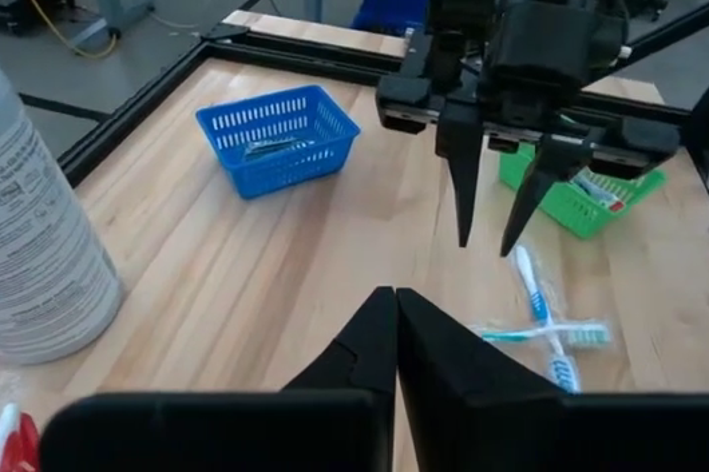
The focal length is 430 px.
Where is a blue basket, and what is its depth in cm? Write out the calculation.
Location: (297, 112)
Opposite edges: (219, 156), (346, 116)
Apparent size = sqrt((346 - 219)**2 + (156 - 116)**2) = 133 px
Physical size ~ 15.7 cm
Depth = focal length * physical size / apparent size = 430 * 15.7 / 133 = 50.8 cm
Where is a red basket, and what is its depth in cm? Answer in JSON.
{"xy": [22, 447], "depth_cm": 24.5}
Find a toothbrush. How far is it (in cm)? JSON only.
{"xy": [562, 365], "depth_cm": 35.4}
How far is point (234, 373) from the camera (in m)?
0.342
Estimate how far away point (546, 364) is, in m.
0.366
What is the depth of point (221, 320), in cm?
37.2
